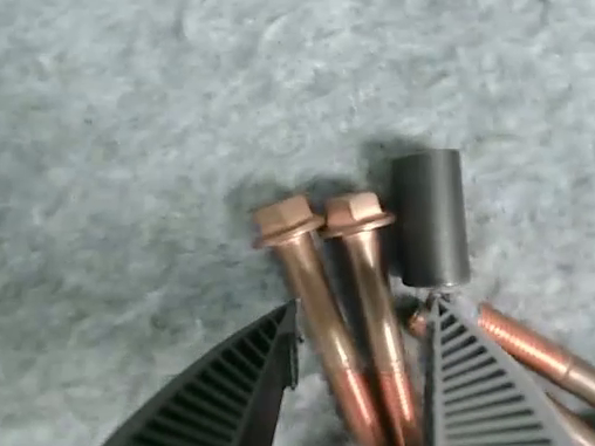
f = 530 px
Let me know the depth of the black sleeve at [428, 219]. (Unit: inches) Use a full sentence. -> From the viewpoint of this photo, the black sleeve at [428, 219] is 5.1 inches away.
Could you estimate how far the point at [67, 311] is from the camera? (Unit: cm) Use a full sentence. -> The point at [67, 311] sits 14.4 centimeters from the camera.
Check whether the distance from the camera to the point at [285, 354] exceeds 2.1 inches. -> Yes
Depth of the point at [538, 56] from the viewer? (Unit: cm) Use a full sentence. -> In camera coordinates, the point at [538, 56] has a depth of 14.1 centimeters.
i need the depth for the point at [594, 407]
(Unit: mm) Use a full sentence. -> The camera sees the point at [594, 407] at a depth of 136 millimeters.
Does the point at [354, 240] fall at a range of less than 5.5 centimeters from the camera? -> No
